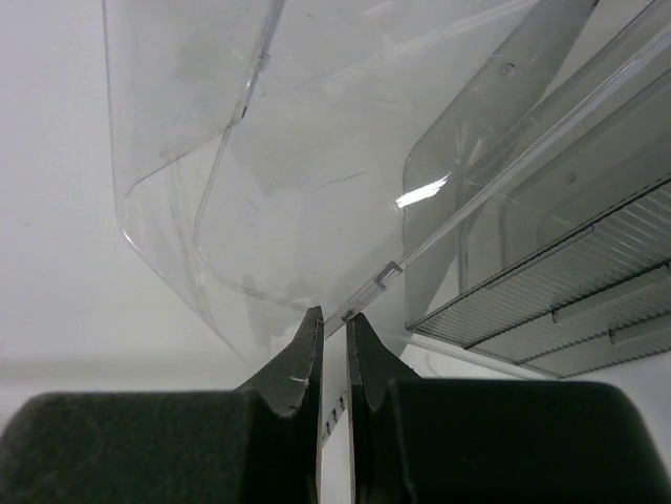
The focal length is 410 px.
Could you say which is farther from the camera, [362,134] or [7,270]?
[7,270]

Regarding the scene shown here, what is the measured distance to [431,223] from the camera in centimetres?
24.9

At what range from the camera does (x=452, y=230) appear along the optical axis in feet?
0.826

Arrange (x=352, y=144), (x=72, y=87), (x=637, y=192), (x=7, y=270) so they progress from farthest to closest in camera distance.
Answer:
(x=7, y=270) → (x=72, y=87) → (x=352, y=144) → (x=637, y=192)

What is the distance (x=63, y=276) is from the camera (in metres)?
0.596

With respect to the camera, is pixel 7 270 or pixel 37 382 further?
pixel 37 382

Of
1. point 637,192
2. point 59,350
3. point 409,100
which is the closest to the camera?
point 637,192

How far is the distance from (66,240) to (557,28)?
2.080ft

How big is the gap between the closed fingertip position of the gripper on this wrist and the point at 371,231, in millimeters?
130

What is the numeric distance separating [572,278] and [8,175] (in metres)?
0.665

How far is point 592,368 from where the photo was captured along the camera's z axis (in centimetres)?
31.0

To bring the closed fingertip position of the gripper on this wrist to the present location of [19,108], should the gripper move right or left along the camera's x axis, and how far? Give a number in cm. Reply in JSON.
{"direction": "left", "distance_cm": 41.2}

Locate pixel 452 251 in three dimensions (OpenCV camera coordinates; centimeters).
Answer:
(6.7, -0.2, 24.6)

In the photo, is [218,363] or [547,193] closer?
[547,193]

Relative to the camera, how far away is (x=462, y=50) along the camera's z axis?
0.687 ft

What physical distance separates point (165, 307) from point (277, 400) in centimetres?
63.0

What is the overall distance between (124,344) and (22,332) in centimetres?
14.0

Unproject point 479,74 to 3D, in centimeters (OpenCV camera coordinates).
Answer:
(7.3, -9.5, 21.6)

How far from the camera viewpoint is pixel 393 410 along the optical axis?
0.038m

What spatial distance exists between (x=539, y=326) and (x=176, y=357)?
581 mm

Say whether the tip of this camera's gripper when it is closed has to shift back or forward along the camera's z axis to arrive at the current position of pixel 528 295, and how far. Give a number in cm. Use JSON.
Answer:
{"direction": "forward", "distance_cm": 8.4}

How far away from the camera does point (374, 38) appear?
21.5 cm

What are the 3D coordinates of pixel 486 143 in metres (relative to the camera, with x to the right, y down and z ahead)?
(0.086, -0.066, 0.242)

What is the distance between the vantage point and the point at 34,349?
619 millimetres

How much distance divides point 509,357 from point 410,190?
0.496 feet

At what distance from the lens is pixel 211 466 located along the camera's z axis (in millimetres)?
31

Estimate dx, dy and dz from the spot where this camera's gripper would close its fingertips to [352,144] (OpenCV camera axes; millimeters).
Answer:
(9, -91, 104)
